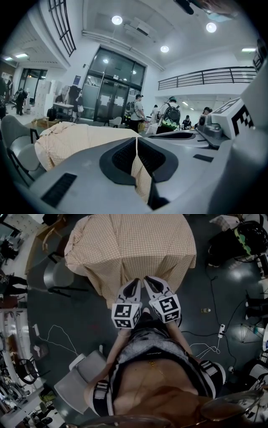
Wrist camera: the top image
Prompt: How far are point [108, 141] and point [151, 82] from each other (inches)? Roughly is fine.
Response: about 180 in

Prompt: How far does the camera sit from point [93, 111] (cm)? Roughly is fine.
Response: about 308 cm

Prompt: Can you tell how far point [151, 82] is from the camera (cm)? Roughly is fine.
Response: about 439 cm

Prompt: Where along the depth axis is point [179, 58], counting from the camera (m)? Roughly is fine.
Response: about 3.07 m

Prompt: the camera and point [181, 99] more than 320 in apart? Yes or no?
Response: no

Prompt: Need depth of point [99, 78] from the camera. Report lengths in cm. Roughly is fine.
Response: about 308 cm

